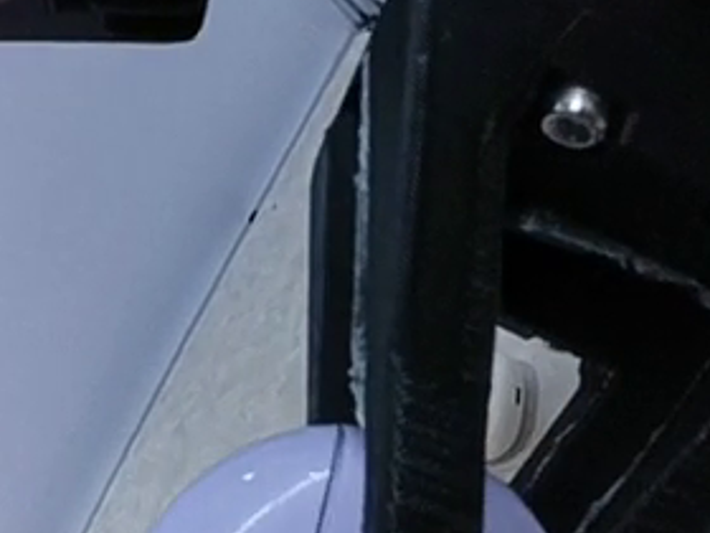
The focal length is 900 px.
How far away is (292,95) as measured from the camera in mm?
805

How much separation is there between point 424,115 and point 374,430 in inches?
1.13

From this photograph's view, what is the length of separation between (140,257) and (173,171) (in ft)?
0.26

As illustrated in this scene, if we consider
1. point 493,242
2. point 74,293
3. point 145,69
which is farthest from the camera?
point 145,69

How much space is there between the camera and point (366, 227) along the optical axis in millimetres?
85

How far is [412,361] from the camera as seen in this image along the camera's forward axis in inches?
3.07

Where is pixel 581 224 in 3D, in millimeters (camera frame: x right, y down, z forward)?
(23, -4, 91)

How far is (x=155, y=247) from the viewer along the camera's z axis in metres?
0.71

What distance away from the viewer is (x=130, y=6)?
111 mm

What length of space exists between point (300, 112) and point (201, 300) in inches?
7.90

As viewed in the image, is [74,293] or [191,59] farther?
[191,59]

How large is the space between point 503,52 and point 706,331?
40mm

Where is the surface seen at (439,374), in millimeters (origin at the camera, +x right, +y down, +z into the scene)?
(7, 9, 78)

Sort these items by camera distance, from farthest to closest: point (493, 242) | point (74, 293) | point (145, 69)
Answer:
1. point (145, 69)
2. point (74, 293)
3. point (493, 242)

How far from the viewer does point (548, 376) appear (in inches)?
15.86

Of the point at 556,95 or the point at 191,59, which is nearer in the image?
the point at 556,95

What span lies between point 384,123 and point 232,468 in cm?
3.8

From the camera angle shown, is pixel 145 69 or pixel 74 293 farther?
pixel 145 69

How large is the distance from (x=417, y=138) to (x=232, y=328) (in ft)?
1.85

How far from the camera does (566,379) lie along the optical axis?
39.5 cm

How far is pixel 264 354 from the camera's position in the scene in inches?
23.00

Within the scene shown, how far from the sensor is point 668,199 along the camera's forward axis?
0.09m

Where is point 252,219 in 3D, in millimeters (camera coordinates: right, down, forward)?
(-86, -39, 745)
